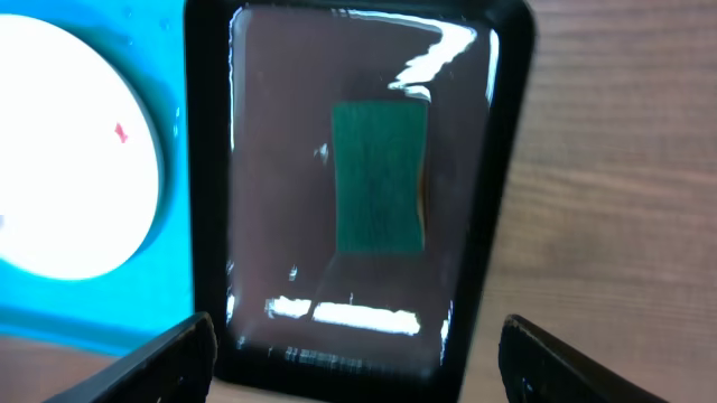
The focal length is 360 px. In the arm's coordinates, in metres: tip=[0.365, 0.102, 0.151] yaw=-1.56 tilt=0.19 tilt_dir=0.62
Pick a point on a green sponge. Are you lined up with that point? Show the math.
Green sponge: pixel (379, 127)
Going straight down, the gripper lands at: (381, 198)
Offset right in the picture ≈ -0.002 m
Offset up in the picture ≈ 0.044 m
Picture right, in the arm's axes = (cos(yaw), sin(yaw)) = (cos(-1.56), sin(-1.56)) = (0.011, -1.000)
Picture up, in the arm's axes = (-sin(yaw), cos(yaw)) = (1.000, 0.011)
Move = offset right × picture right + offset up × picture up = -0.002 × (0.011, -1.000) + 0.044 × (1.000, 0.011) = (0.044, 0.002) m
New position = tip + move = (0.365, 0.102) + (0.044, 0.002) = (0.409, 0.104) m
Length of the move = √(0.044² + 0.002²) = 0.044 m
Lined up (within 0.02 m)? 0.044 ≥ 0.02, so no
